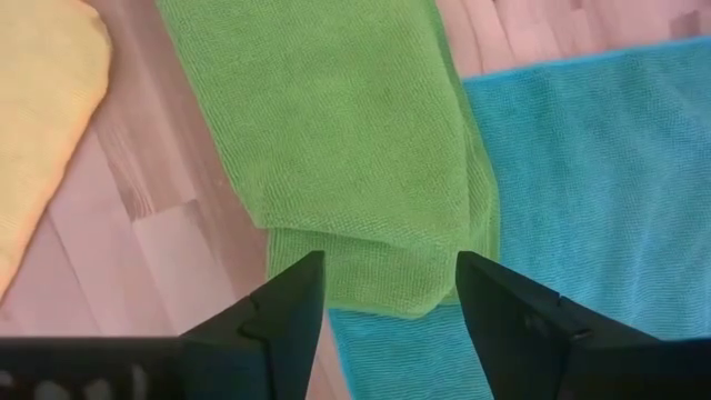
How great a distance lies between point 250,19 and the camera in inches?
7.58

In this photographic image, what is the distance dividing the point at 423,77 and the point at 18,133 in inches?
9.35

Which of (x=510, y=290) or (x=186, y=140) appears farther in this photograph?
(x=186, y=140)

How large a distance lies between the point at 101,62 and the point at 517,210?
0.263m

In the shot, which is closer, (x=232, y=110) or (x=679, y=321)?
(x=232, y=110)

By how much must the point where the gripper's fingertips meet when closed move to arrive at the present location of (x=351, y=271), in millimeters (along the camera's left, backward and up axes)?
(13, -82, -18)

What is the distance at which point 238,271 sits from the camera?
8.75 inches

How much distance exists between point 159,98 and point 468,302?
0.210 meters

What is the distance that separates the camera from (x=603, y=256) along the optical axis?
225 millimetres

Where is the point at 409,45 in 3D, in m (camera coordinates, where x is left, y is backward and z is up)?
(-0.028, -0.194, 0.085)

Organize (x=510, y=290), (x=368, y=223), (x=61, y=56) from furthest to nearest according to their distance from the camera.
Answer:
(x=61, y=56) → (x=368, y=223) → (x=510, y=290)

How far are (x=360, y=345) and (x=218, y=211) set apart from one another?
0.394ft

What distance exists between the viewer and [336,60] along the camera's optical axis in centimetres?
19.4

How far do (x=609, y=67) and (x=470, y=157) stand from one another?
10.6 cm

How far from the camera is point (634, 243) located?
22.5 cm

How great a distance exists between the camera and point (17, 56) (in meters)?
0.209

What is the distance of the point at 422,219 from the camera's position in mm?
184

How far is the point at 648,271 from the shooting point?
226 millimetres

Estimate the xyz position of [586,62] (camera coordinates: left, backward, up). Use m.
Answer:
(-0.140, -0.219, 0.086)

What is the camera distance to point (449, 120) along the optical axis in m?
0.191

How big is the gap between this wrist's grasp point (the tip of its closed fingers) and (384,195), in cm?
8.0

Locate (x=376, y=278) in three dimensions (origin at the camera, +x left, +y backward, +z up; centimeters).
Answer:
(-1.0, -19.1, -4.0)

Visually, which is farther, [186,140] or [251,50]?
[186,140]

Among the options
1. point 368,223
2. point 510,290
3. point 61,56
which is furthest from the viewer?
point 61,56

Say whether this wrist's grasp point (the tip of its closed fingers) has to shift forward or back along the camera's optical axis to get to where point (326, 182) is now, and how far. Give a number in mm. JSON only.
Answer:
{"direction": "forward", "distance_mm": 74}

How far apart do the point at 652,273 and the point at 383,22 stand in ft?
0.742

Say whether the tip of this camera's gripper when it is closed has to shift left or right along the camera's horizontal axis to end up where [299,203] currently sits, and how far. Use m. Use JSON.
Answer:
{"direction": "left", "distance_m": 0.039}
